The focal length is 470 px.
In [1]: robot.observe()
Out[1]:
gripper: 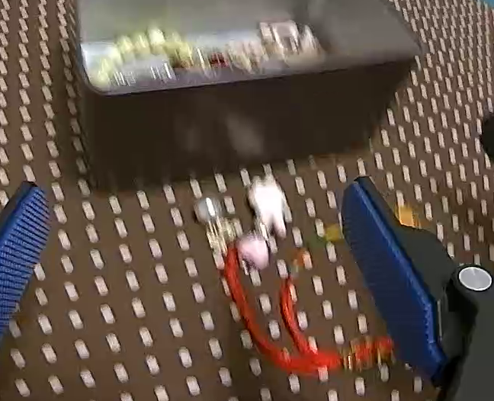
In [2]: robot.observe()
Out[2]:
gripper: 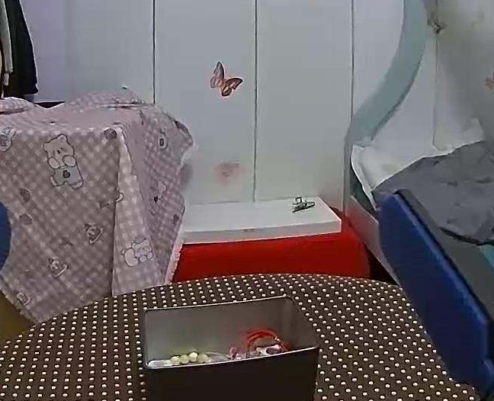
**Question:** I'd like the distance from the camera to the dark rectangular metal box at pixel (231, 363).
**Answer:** 35.8 cm

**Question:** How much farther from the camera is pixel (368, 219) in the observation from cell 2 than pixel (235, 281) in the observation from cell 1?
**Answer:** 150.6 cm

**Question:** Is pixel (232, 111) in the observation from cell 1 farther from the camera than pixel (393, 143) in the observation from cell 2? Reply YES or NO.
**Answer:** NO

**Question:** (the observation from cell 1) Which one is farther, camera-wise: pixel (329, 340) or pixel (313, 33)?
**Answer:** pixel (313, 33)

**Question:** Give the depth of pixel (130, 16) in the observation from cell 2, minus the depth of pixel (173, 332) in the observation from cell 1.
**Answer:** 146.2 cm

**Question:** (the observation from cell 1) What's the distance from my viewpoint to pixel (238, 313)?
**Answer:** 18.1 cm

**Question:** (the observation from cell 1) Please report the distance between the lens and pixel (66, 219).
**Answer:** 18.5 cm

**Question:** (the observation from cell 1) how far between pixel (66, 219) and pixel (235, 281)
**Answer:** 7.2 cm

